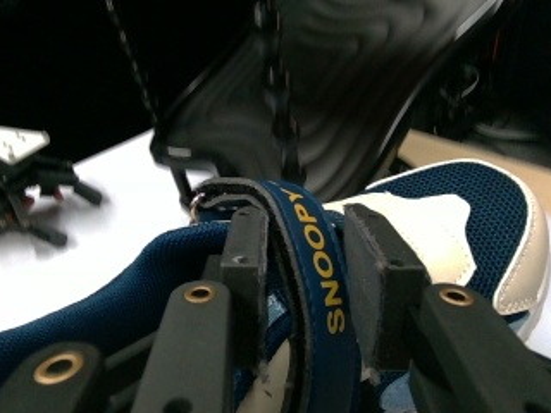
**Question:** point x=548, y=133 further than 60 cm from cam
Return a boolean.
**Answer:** true

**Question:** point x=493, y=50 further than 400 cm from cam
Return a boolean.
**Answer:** false

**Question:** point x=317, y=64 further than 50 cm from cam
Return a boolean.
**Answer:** false

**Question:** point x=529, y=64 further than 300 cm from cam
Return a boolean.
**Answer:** false

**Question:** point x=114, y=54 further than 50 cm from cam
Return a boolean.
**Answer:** true

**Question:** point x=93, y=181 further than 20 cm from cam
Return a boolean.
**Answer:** true

